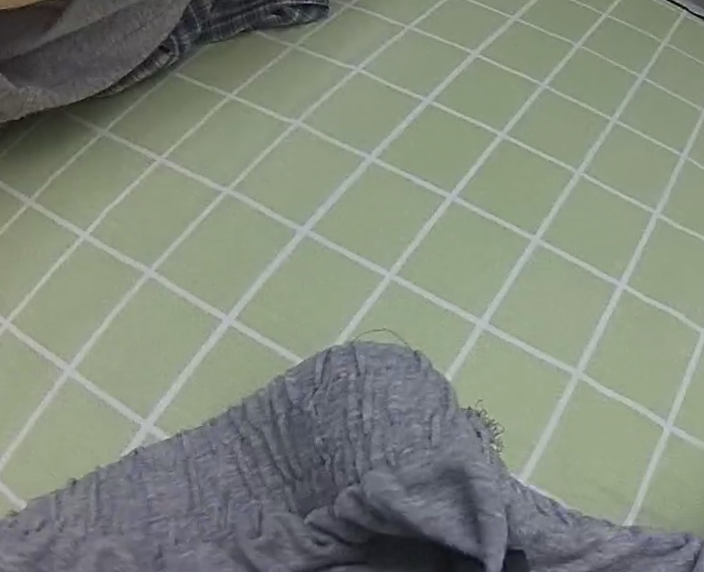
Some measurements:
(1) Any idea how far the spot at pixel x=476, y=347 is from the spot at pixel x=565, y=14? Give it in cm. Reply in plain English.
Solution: A string stretched from the spot at pixel x=476, y=347 to the spot at pixel x=565, y=14 would measure 24 cm.
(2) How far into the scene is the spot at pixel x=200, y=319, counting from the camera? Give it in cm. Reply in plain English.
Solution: Relative to the camera, the spot at pixel x=200, y=319 sits at a depth of 25 cm.
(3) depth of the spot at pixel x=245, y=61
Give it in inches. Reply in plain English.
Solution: The spot at pixel x=245, y=61 has a depth from the camera of 13 in.
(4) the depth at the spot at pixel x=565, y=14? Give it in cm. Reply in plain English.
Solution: The range from the camera to the spot at pixel x=565, y=14 is 37 cm.
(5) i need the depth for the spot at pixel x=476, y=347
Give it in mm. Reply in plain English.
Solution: The spot at pixel x=476, y=347 lies at roughly 243 mm from the camera.
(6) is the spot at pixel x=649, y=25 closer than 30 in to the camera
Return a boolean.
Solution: true
